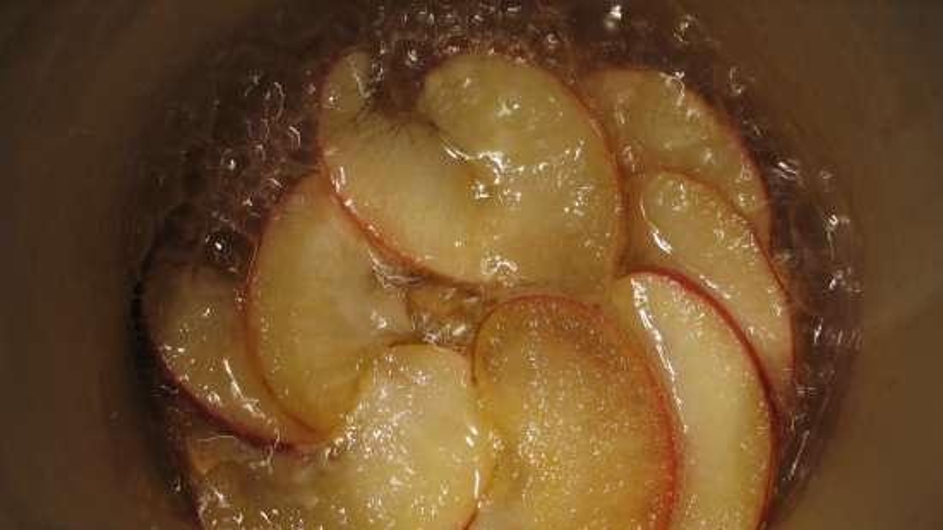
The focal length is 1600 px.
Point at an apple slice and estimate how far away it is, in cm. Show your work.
Location: (477, 174)
Edges: (323, 112), (621, 232)
Span in the image = sqrt((621 - 323)^2 + (232 - 112)^2) = 321 px
Physical span ≈ 6.6 cm
Depth = focal length * physical span / span in the image = 1600 * 6.6 / 321 = 32.9 cm
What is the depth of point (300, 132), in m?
0.343
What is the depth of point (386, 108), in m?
0.341
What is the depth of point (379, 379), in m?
0.320
